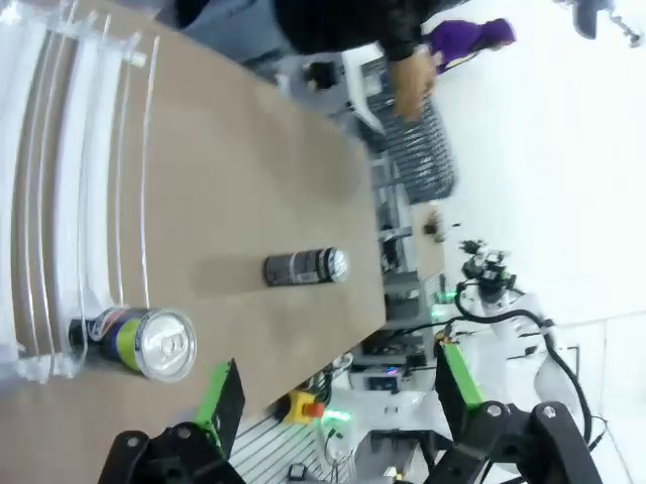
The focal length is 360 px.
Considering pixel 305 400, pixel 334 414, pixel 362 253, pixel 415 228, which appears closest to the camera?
pixel 305 400

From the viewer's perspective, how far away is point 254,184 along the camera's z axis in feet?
2.015

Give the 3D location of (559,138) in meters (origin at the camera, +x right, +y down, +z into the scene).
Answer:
(2.732, -1.454, 3.594)

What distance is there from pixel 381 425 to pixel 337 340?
0.300 m

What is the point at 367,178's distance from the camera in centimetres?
117.8

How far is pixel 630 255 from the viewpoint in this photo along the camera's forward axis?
10.561ft

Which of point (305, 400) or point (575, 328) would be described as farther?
point (575, 328)

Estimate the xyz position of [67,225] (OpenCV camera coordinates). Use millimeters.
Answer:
(-266, -36, 301)

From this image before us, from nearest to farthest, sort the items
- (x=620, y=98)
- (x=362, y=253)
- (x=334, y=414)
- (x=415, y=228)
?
(x=334, y=414) → (x=362, y=253) → (x=415, y=228) → (x=620, y=98)

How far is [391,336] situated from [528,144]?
285.9cm

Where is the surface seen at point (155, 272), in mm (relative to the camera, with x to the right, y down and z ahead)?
(-213, 15, 412)

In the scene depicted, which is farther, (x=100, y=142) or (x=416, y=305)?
(x=416, y=305)

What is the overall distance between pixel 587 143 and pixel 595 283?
1.660 m

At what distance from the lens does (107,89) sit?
34.5 centimetres

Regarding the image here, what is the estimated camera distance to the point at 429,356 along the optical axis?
267.5cm

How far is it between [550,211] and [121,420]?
4.473m

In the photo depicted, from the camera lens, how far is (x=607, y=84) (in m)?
3.146

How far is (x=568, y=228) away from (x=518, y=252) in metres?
0.694

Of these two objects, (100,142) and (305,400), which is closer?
(100,142)

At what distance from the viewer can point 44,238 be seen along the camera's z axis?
0.281 metres

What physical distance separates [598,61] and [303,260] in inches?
192.29

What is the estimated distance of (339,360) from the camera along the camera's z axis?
1098mm

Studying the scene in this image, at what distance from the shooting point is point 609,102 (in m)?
3.187
